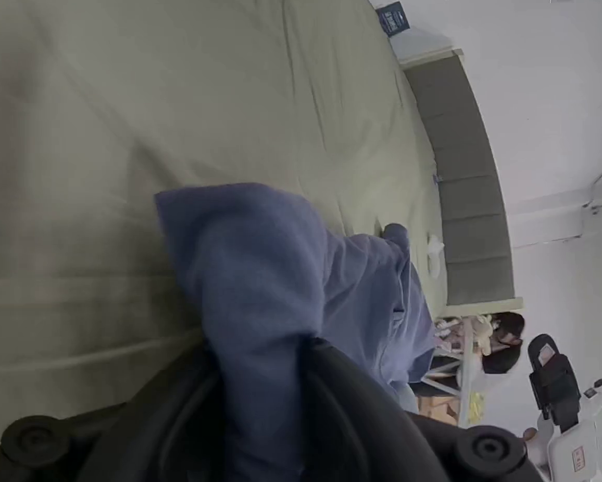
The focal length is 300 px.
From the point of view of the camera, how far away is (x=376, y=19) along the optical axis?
2.661 feet

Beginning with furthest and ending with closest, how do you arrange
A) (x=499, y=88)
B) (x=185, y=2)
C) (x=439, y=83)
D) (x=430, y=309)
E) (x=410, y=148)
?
(x=499, y=88), (x=439, y=83), (x=430, y=309), (x=410, y=148), (x=185, y=2)

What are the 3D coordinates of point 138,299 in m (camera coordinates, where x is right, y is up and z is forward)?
(-0.054, -0.021, 0.089)

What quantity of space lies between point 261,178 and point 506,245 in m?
1.142

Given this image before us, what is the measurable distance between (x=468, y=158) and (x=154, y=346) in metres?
1.274

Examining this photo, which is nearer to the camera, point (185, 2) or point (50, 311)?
point (50, 311)

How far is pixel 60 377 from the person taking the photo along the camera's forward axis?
0.202 feet

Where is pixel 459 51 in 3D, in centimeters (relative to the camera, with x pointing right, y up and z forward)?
(81.8, 89.9, 113.1)

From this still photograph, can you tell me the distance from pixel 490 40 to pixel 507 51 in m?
0.164

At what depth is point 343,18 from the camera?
0.363 m

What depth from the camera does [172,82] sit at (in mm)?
101

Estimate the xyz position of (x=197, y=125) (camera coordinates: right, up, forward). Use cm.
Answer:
(-4.4, 4.9, 11.4)

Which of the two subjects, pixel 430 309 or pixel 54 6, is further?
pixel 430 309

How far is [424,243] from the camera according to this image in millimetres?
777

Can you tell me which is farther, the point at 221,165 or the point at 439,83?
the point at 439,83

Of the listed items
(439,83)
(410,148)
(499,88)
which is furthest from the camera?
(499,88)

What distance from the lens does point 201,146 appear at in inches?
4.56

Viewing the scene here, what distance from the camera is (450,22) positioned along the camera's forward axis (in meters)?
1.006

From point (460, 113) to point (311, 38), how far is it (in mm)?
1162

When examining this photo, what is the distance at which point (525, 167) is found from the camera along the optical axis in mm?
2147

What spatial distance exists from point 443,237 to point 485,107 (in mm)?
1308

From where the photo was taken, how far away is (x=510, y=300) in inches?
35.97

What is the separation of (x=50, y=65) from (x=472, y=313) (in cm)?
122.2
